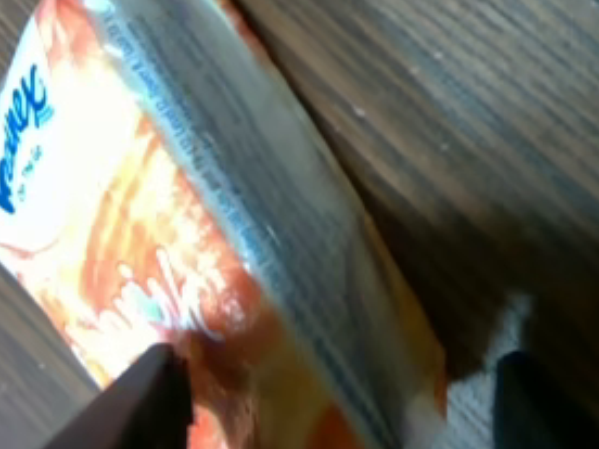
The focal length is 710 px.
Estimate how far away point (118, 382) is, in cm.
7.9
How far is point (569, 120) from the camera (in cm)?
8.4
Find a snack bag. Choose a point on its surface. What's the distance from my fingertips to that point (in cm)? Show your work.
Where the fingertips would meet: at (357, 386), depth ≈ 9.5 cm
Snack bag: at (155, 196), depth ≈ 8.4 cm
Ahead = object depth - fingertip depth = 8.4 - 9.5 = -1.1 cm
Right of the fingertips ≈ -2.4 cm
Down from the fingertips ≈ -2.7 cm
Distance = √(ahead² + right² + down²) = √((-1.1)² + (-2.4)² + (-2.7)²) = 3.8 cm
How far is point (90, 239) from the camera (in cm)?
9.2
